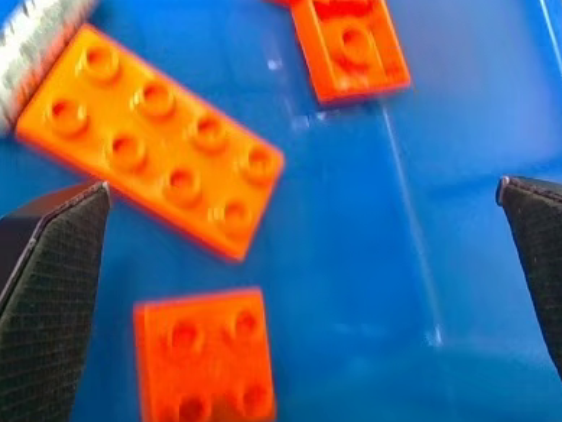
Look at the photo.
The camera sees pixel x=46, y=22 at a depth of 12.2 centimeters.
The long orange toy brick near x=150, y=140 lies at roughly 13.3 centimeters from the camera.
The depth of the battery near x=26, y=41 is 11.9 centimeters.
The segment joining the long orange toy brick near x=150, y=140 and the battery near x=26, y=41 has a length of 3.6 centimeters.
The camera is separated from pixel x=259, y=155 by 14.9 centimeters.
